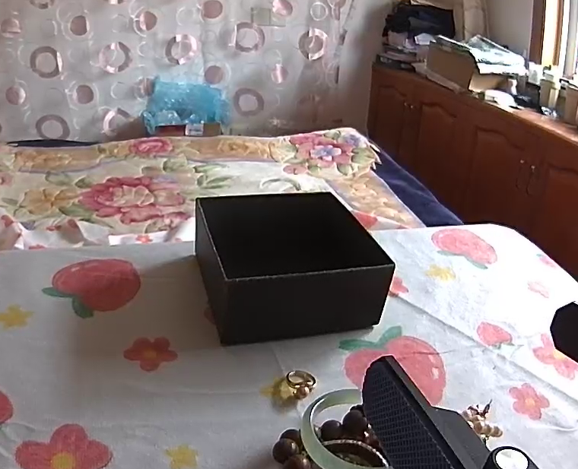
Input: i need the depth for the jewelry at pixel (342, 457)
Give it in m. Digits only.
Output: 0.24
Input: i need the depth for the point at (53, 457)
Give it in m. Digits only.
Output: 0.22
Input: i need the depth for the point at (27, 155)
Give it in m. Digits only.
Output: 1.26
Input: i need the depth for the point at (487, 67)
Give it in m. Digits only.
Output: 1.66
